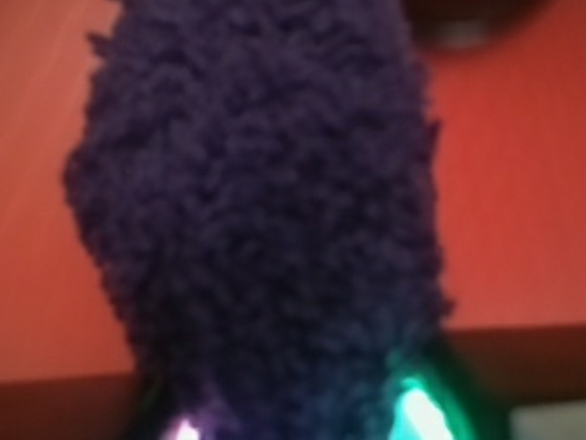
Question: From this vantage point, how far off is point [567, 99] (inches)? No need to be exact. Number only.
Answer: 6

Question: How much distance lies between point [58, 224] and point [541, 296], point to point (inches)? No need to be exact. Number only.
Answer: 5

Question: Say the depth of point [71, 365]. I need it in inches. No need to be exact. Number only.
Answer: 5

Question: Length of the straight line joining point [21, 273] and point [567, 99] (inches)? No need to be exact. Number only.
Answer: 6

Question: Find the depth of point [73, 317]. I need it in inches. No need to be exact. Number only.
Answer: 5

